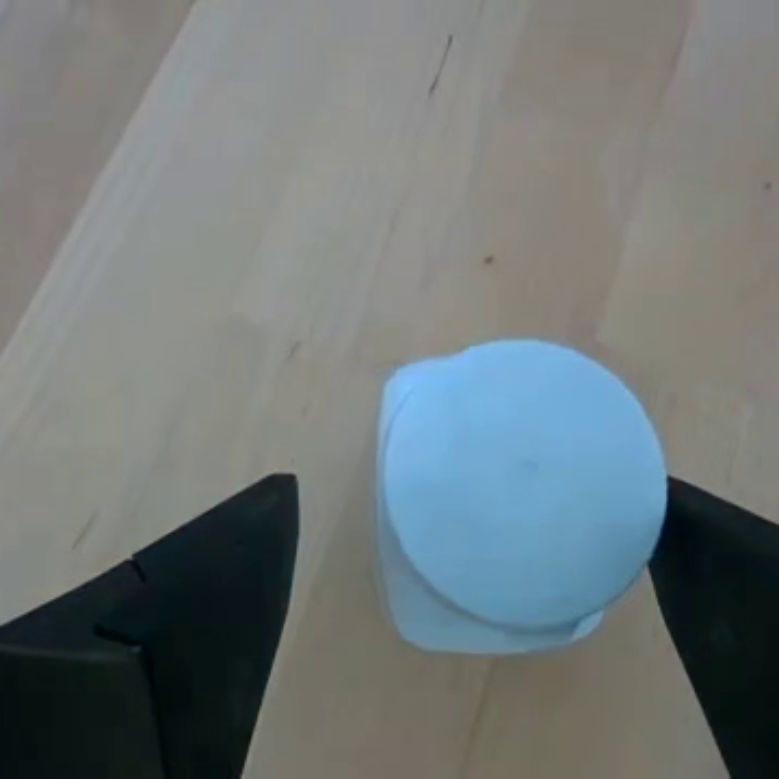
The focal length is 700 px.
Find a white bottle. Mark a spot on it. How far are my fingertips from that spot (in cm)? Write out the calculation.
Where the fingertips would meet: at (471, 518), depth ≈ 11.0 cm
White bottle: at (522, 483), depth ≈ 9.1 cm
Forward = object depth − fingertip depth = 9.1 − 11.0 = -1.9 cm
Right of the fingertips ≈ 0.5 cm
Down from the fingertips ≈ -0.8 cm
Distance = √(forward² + right² + down²) = √((-1.9)² + 0.5² + (-0.8)²) = 2.1 cm
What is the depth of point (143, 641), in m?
0.061
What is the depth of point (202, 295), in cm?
18.3
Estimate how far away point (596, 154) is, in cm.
20.3
